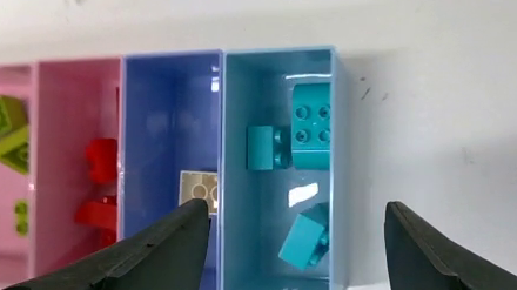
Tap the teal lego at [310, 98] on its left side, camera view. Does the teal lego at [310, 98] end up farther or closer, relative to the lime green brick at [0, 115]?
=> farther
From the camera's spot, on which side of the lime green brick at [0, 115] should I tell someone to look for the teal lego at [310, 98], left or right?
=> right
